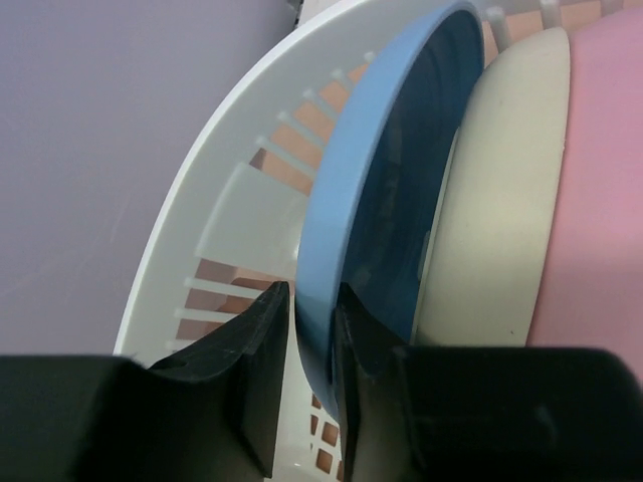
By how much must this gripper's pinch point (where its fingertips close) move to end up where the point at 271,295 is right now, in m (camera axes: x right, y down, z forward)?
(-0.011, -0.001, -0.024)

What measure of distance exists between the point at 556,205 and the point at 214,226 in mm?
221

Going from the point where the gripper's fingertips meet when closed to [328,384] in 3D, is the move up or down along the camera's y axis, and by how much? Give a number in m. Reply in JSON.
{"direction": "down", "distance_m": 0.027}

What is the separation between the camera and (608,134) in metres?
0.09

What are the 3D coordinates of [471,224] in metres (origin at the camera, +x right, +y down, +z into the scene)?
(0.037, -0.005, 0.099)

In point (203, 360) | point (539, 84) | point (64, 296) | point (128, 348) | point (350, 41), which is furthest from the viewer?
point (64, 296)

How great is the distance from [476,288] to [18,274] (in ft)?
1.24

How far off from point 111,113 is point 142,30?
9.0 centimetres

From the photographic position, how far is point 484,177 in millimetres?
100

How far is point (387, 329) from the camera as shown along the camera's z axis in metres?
0.10

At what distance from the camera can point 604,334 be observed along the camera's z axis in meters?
0.08

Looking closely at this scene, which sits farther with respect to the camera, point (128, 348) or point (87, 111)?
point (87, 111)

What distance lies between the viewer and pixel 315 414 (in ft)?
1.09

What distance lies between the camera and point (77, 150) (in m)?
0.35

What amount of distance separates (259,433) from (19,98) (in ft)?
1.19

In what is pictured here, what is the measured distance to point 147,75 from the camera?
1.277ft

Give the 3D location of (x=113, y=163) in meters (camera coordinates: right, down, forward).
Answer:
(-0.204, -0.080, 0.375)

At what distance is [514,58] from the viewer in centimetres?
11.1

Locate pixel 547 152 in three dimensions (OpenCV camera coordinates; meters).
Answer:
(0.053, -0.022, 0.092)

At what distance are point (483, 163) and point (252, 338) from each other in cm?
7.3

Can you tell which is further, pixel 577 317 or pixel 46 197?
pixel 46 197

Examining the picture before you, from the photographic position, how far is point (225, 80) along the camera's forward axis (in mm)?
456

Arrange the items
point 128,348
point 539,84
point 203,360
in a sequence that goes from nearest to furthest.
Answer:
1. point 203,360
2. point 539,84
3. point 128,348

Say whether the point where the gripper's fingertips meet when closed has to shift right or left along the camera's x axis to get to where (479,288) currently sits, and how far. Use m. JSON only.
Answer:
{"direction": "right", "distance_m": 0.044}

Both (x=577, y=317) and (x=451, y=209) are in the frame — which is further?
(x=451, y=209)

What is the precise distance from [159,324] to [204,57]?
0.31m

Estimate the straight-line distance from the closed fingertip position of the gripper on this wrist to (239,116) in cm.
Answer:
13.7
